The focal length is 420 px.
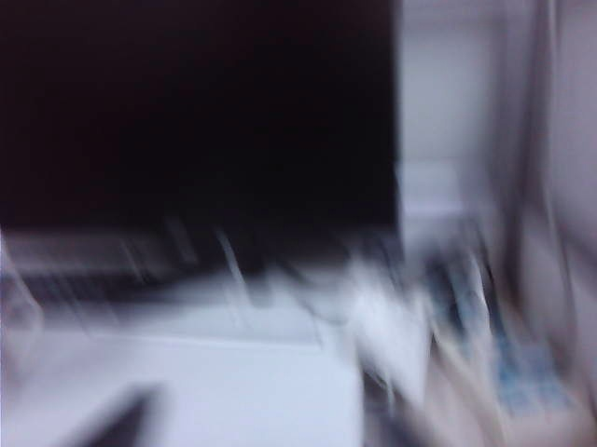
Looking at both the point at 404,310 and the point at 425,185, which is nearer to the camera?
the point at 404,310

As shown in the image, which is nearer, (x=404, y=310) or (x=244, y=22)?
(x=244, y=22)

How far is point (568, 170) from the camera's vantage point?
48.5cm

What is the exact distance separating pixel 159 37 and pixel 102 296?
335mm

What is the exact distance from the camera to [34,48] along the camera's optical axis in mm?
491

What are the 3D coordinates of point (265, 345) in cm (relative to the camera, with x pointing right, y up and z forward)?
(-4.4, -14.2, 48.9)

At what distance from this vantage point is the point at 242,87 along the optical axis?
469mm

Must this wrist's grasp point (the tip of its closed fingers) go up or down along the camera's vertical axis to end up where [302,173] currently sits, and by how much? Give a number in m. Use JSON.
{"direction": "up", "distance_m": 0.093}

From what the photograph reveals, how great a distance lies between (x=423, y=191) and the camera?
66.1 centimetres

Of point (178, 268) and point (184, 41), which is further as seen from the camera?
point (178, 268)

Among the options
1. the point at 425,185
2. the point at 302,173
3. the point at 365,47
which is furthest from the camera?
the point at 425,185

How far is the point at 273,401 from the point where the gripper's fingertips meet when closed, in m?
0.335

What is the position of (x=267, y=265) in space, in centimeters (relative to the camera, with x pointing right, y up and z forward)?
(-5.3, -6.4, 61.4)

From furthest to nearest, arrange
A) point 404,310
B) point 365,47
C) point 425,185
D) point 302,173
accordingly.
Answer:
point 425,185 > point 404,310 > point 302,173 > point 365,47

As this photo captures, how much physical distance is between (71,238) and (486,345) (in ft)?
1.755

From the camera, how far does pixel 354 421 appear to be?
37.7cm

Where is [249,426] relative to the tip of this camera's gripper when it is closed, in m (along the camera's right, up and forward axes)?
(-0.039, -0.144, 0.282)

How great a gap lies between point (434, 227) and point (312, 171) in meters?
0.282

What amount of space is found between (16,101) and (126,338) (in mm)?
318

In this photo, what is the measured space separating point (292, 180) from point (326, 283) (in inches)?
7.42

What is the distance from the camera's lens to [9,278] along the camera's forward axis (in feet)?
2.011

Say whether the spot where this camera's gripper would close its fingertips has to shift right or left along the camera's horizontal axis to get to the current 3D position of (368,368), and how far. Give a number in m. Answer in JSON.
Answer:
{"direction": "right", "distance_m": 0.078}

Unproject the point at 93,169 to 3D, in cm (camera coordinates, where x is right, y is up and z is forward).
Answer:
(-26.1, 6.5, 53.0)

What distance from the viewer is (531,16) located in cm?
49.0

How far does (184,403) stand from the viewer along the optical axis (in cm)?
40.8

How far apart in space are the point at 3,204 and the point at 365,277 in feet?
1.648

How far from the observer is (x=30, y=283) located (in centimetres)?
60.3
